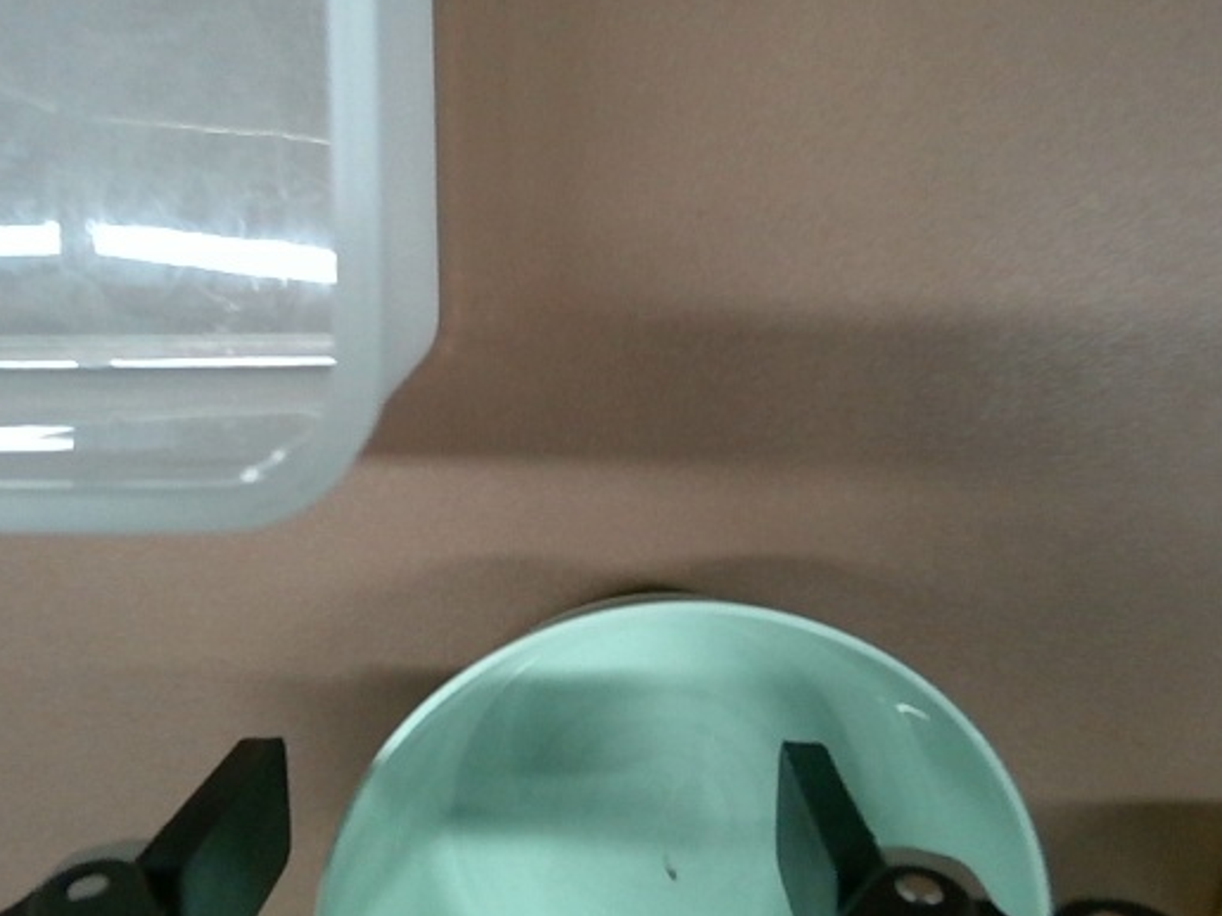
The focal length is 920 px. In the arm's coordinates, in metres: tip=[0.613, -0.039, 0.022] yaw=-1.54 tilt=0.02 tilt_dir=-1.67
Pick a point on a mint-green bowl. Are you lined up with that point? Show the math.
Mint-green bowl: pixel (558, 843)
Spot straight below the gripper: (535, 755)
Offset right in the image ≈ 0.004 m
Offset up in the image ≈ -0.020 m
Image right, in the arm's axes = (cos(yaw), sin(yaw)) = (cos(-1.54), sin(-1.54)) = (0.031, -1.000)
Image up, in the arm's axes = (-sin(yaw), cos(yaw)) = (1.000, 0.031)
Move = offset right * image right + offset up * image up = 0.004 * (0.031, -1.000) + (-0.020) * (1.000, 0.031) = (-0.020, -0.005) m
Target = tip + move = (0.613, -0.039) + (-0.020, -0.005) = (0.593, -0.044) m
Length of the move = sqrt((-0.020)^2 + (-0.005)^2) = 0.021 m
Lined up (within 0.02 m)? 0.021 >= 0.02, so no
